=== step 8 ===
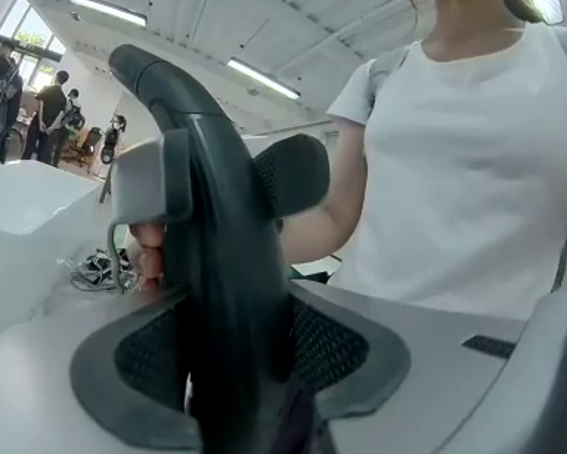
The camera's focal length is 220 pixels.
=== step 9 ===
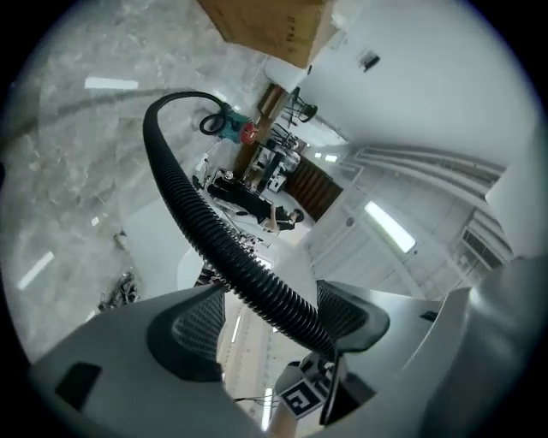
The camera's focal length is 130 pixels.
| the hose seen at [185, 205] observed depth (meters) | 0.2 |
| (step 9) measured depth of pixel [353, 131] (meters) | 2.6 |
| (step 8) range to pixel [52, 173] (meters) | 1.2 |
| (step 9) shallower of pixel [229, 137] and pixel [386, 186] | pixel [229, 137] |
